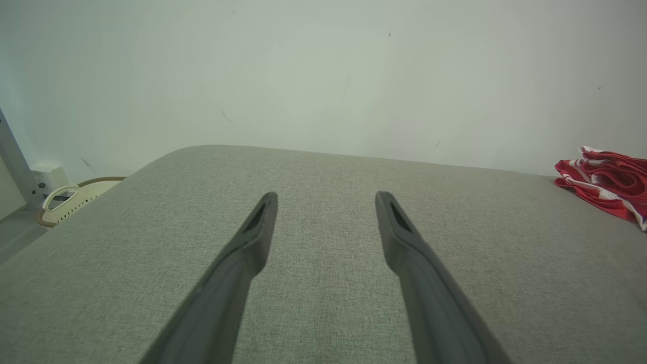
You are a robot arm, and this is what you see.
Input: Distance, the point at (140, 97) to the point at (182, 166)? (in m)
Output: 0.348 meters
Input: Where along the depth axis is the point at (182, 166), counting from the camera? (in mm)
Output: 388 millimeters
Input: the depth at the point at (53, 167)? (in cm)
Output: 66.8 centimeters
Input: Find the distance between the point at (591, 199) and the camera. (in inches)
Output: 14.5 inches
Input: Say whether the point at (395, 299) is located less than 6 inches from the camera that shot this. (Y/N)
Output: N
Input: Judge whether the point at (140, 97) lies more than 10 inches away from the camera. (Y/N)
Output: Y
